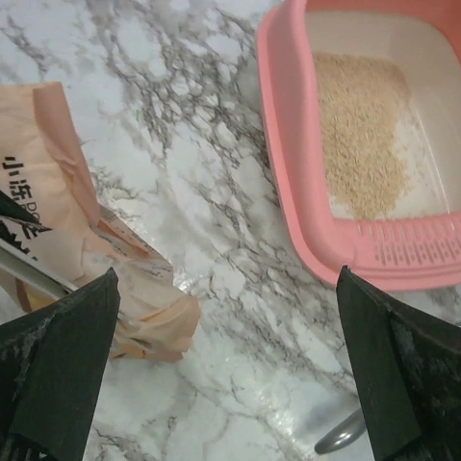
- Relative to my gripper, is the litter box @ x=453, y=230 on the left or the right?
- right
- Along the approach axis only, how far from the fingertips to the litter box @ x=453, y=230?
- 17.4 cm
